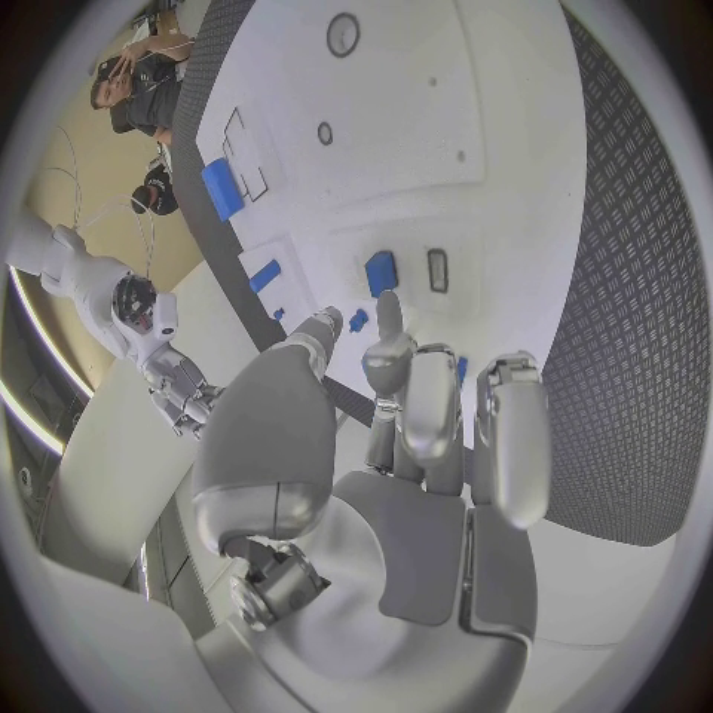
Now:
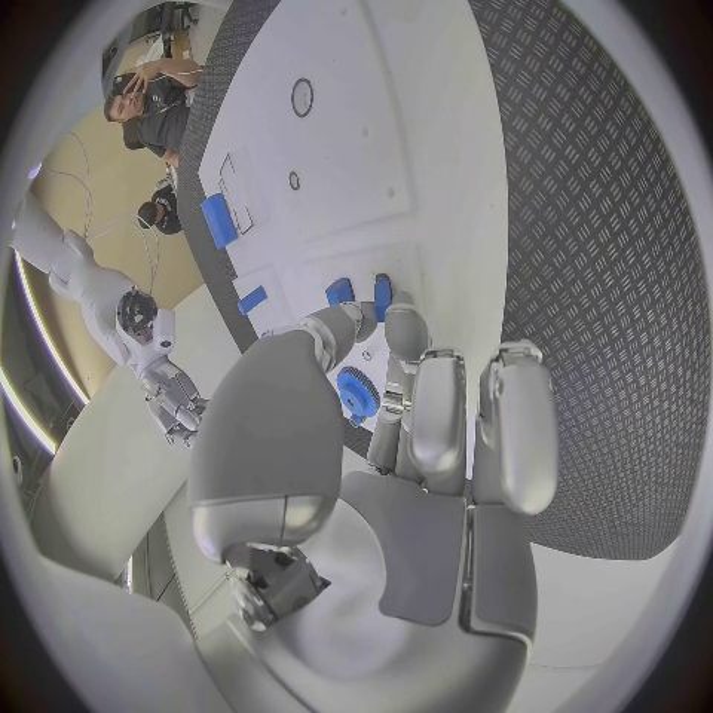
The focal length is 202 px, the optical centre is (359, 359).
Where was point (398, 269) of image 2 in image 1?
[458, 246]
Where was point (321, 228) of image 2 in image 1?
[360, 190]
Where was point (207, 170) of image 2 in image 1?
[206, 133]
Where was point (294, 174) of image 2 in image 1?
[326, 125]
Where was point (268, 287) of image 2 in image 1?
[283, 261]
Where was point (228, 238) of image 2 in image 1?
[233, 207]
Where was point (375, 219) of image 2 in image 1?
[435, 184]
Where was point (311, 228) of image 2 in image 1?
[346, 190]
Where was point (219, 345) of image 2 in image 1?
[221, 323]
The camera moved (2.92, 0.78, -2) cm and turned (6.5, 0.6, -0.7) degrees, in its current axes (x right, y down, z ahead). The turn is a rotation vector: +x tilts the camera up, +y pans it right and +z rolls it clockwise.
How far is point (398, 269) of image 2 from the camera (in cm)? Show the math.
Match in image 1: (458, 246)
Lens distortion: too large to triangulate
Estimated depth ≈ 12.3 cm
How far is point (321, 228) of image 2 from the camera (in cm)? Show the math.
Match in image 1: (360, 190)
Lens distortion: too large to triangulate
Estimated depth ≈ 13.8 cm
